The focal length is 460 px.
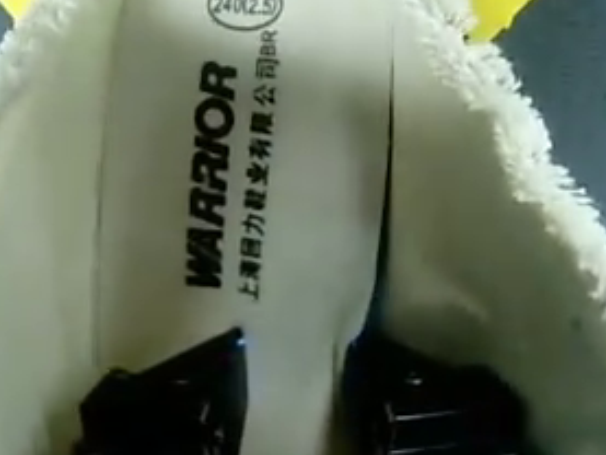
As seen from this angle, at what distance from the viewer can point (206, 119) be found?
9.4cm

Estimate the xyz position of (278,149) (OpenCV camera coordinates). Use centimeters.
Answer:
(-0.5, -1.6, 9.4)

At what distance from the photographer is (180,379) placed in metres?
0.079

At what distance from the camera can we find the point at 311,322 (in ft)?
0.324

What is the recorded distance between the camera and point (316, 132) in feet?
0.305

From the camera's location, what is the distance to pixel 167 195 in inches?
3.81

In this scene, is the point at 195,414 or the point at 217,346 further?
the point at 217,346

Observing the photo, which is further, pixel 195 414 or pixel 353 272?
pixel 353 272

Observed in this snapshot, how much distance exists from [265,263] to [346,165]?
27 mm

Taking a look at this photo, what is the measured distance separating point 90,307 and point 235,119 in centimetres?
5.3

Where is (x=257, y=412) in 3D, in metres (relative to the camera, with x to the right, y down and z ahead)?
(-0.011, 0.044, 0.103)

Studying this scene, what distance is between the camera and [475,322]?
8.0 centimetres

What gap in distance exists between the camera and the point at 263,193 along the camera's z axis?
0.096 m

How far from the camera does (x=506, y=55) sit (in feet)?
0.341

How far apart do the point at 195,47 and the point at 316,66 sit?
0.026m

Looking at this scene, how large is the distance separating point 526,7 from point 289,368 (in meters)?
0.107

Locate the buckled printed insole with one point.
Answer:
(241, 180)
